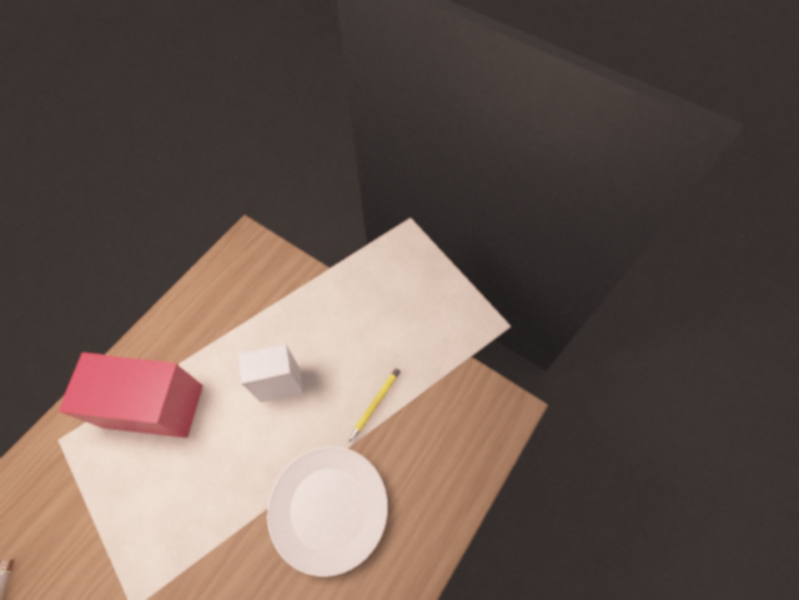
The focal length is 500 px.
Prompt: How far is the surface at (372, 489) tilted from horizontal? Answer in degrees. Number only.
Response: 27

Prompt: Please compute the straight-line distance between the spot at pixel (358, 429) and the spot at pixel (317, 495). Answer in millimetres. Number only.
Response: 100

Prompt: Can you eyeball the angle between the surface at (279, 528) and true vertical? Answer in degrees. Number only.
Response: 62

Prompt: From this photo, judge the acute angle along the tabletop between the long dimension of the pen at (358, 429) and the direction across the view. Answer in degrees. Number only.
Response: 57

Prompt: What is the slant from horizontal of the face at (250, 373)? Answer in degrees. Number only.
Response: 1

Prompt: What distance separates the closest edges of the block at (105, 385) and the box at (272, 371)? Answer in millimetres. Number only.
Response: 78

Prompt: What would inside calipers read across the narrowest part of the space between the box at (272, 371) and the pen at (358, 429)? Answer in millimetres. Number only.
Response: 91

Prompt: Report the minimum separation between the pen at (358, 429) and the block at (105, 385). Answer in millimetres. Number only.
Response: 225

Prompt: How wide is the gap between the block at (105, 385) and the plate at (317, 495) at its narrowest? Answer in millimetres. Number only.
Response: 146

